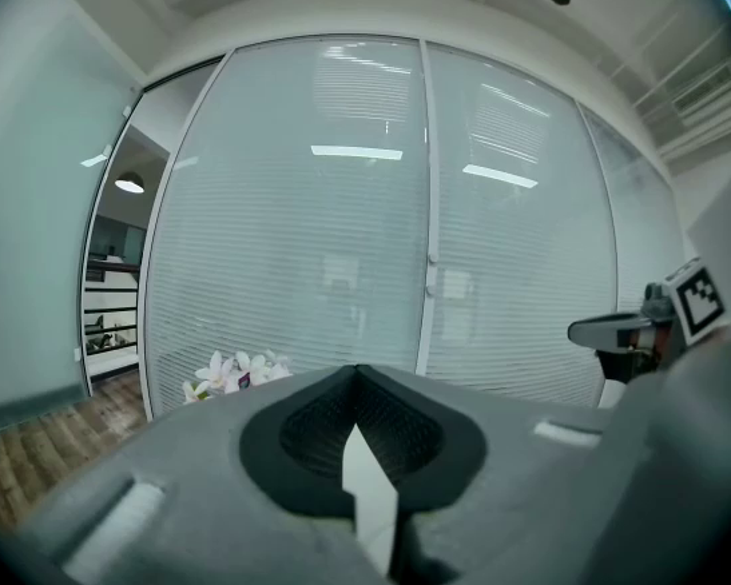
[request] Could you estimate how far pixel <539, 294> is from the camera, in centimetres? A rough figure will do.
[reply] 62 cm
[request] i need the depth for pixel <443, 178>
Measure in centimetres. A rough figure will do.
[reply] 60 cm
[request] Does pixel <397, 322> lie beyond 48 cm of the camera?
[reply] yes
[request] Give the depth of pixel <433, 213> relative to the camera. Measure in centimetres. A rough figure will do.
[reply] 59 cm
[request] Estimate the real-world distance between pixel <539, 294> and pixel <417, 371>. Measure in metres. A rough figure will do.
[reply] 0.53 m
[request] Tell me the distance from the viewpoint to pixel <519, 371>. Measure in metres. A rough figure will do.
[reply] 0.63 m
